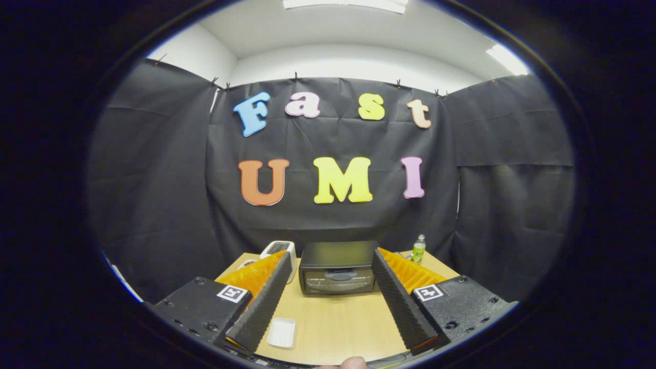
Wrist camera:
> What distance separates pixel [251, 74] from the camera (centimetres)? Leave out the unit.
94.5
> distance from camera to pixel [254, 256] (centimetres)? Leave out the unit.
87.9
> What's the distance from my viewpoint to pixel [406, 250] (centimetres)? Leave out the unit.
100.0
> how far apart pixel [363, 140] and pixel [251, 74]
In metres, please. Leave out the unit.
1.172
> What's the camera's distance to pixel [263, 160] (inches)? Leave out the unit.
36.7
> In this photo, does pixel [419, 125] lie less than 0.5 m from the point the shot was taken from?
No
